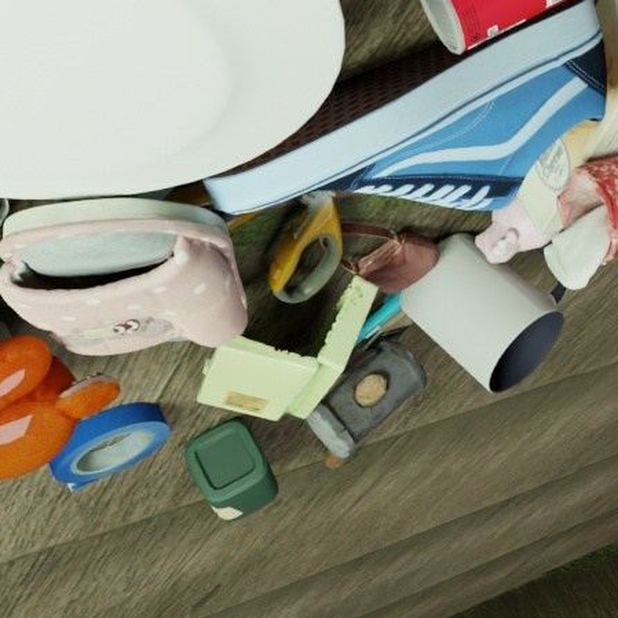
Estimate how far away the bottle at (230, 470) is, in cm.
110.7
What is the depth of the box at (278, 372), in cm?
89.7
